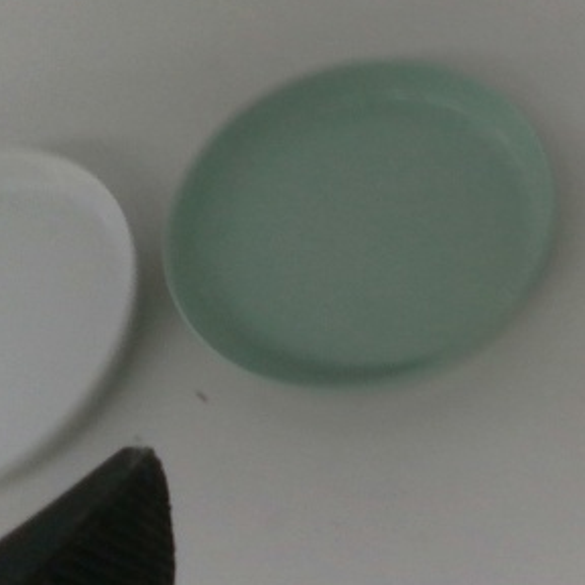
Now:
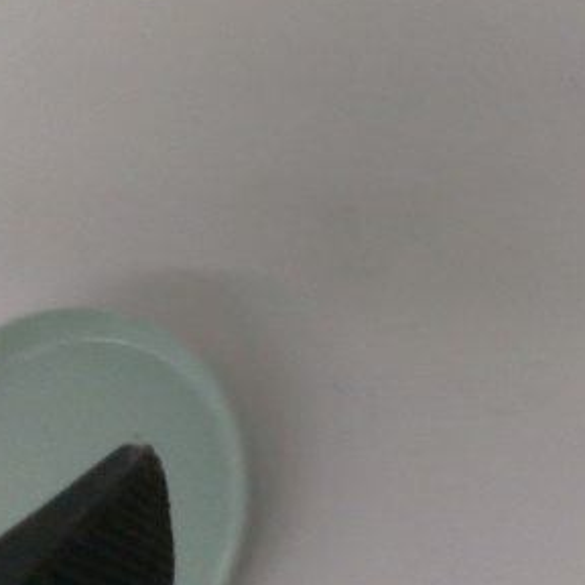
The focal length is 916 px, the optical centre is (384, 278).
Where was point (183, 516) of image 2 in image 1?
[59, 318]
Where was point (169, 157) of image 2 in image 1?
[38, 64]
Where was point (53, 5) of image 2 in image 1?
out of view
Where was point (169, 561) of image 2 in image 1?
on the gripper
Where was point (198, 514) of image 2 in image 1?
[73, 314]
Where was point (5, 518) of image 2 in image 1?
out of view
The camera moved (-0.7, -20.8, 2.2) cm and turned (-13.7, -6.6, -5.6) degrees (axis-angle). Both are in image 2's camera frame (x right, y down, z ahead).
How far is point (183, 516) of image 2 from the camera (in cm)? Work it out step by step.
Match in image 1: (59, 318)
Lens distortion: small
With the camera's turn undone = (59, 318) rotated by (13.7, 6.6, 5.6) degrees = (177, 72)
Parallax in y = 72 − 516 = -444 px
Pixels from centre = 72 − 278 = -206 px
Depth = (focal length × move down − pixels from centre × move ahead) / parallax = (916 × (-20.8) − (-206) × 2.2) / (-444) = (-19052.8 − (-453.2)) / (-444) = -18599.6 / (-444) = 41.9 cm
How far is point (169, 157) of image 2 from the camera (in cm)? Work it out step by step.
Match in image 1: (38, 64)
Lens distortion: small
With the camera's turn undone = (38, 64) rotated by (13.7, 6.6, 5.6) degrees = (163, -203)
Parallax in y = -203 − 157 = -360 px
Pixels from centre = -203 − 278 = -481 px
Depth = (focal length × move down − pixels from centre × move ahead) / parallax = (916 × (-20.8) − (-481) × 2.2) / (-360) = (-19052.8 − (-1058.2)) / (-360) = -17994.6 / (-360) = 50.0 cm
